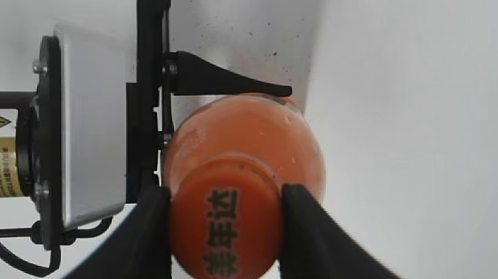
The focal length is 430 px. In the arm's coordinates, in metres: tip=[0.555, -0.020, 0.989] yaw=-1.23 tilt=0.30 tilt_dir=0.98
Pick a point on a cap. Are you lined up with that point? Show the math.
Cap: at (227, 231)
Spot straight below the gripper: (228, 217)
Error right in the image: about 0.000 m
Error up in the image: about -0.002 m
Image right, in the arm's axes = (cos(yaw), sin(yaw)) = (cos(-1.23), sin(-1.23)) = (0.334, -0.942)
Image up, in the arm's axes = (-sin(yaw), cos(yaw)) = (0.942, 0.334)
Move = error right * image right + error up * image up = 0.000 * (0.334, -0.942) + (-0.002) * (0.942, 0.334) = (-0.002, -0.001) m
New position = tip + move = (0.555, -0.020) + (-0.002, -0.001) = (0.553, -0.021) m
Distance to move = sqrt((-0.002)^2 + (-0.001)^2) = 0.002 m
Lined up (within 0.02 m)? 0.002 < 0.02, so yes
